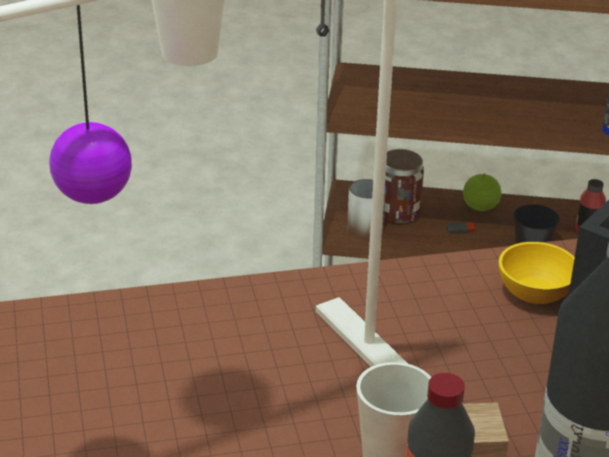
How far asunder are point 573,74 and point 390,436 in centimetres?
278.7

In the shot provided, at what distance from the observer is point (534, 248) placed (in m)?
1.500

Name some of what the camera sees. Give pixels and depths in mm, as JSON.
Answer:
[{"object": "ball", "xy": [90, 163], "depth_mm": 1061}, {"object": "cup", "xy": [390, 396], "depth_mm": 1247}]

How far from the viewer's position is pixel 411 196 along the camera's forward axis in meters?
2.619

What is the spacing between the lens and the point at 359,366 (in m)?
1.373

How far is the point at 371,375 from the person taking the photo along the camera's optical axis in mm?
1228

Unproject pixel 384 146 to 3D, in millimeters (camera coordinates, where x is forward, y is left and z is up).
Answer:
(1253, -75, 76)

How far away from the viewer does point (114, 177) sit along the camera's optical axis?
1.072m

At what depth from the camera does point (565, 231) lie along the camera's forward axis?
104.21 inches

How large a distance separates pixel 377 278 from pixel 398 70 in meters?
1.330

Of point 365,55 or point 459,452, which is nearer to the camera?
point 459,452

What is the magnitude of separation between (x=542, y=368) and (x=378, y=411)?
0.877 ft

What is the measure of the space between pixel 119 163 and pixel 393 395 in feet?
1.162

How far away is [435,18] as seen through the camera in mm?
4107

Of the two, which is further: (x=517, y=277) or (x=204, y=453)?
(x=517, y=277)

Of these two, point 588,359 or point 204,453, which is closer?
point 588,359

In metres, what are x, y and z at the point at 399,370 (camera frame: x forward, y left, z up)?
(1.234, -0.087, -0.130)

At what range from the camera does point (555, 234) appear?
2637 mm
